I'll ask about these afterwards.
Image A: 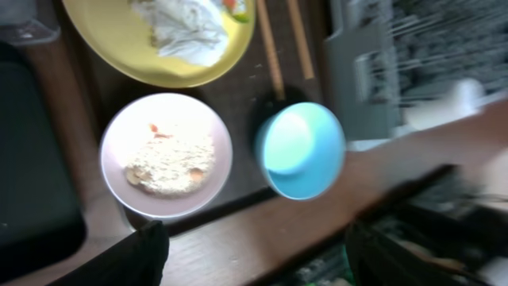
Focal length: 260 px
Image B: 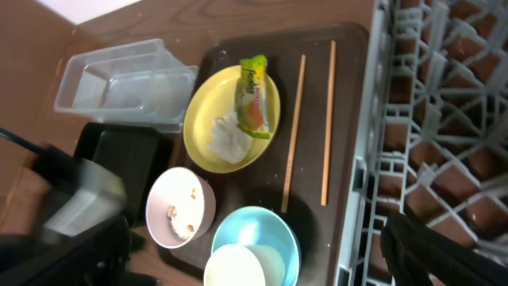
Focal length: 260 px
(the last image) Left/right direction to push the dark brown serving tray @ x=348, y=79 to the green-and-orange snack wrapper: left.
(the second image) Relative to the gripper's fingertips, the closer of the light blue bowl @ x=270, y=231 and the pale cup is the pale cup.
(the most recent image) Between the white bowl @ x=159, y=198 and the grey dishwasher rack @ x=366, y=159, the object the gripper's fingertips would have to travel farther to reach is the white bowl.
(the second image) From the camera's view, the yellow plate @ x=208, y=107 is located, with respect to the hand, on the left.
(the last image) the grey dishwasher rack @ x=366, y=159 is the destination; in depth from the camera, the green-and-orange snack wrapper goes closer
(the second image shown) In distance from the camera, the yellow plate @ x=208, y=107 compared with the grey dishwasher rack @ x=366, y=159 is farther.
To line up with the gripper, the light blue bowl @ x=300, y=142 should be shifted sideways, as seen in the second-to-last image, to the left.
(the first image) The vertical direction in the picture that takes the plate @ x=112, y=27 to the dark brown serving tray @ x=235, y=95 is down.
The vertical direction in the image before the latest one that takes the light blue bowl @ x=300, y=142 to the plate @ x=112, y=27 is up.
